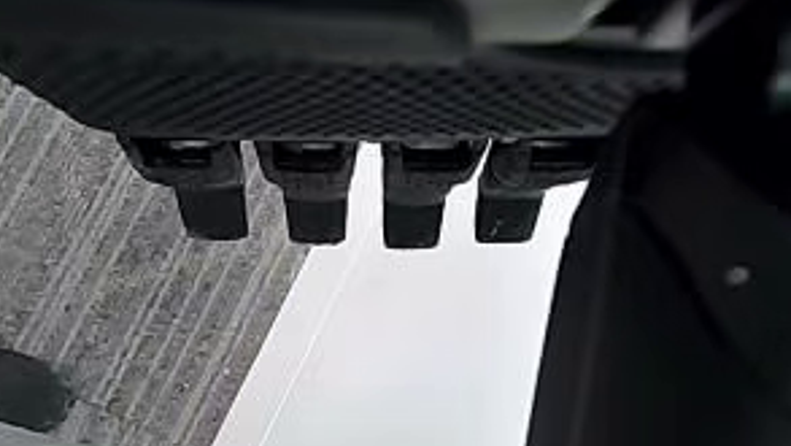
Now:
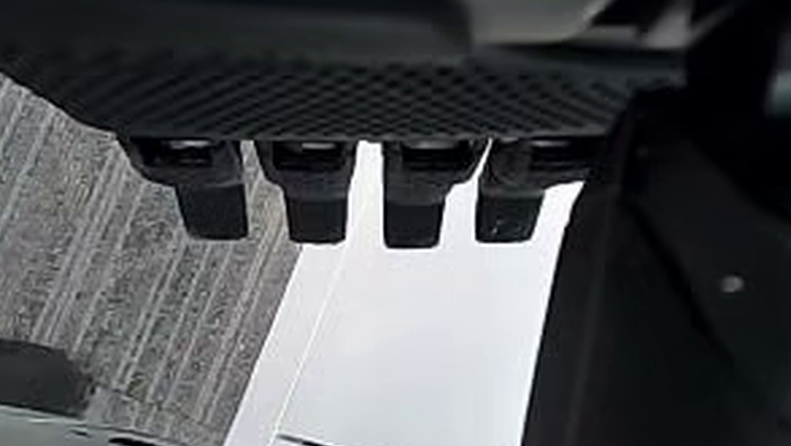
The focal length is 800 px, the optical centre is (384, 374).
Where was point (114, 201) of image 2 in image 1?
[112, 217]
